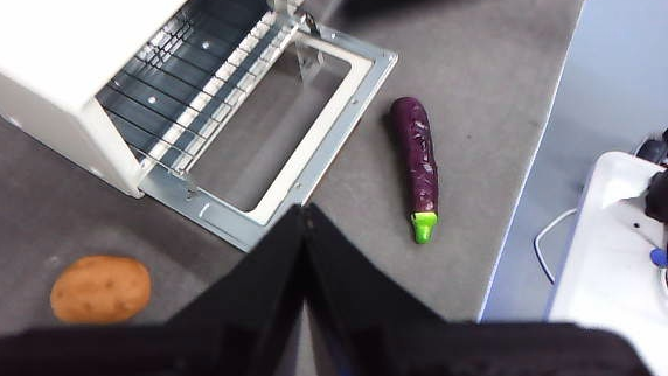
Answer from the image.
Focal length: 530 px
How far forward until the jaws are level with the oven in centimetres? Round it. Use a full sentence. The oven lies ahead of the gripper tips, along the gripper axis, by 37 cm.
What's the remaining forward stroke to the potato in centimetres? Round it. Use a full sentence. For the fingertips to be even with the potato, the arm must advance 30 cm.
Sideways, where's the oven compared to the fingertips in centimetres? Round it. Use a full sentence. The side offset from the fingertips to the oven works out to 16 cm to the left.
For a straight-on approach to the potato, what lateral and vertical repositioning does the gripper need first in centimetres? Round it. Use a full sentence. Lining up the fingers on the potato means moving them 19 cm to the left and 26 cm down.
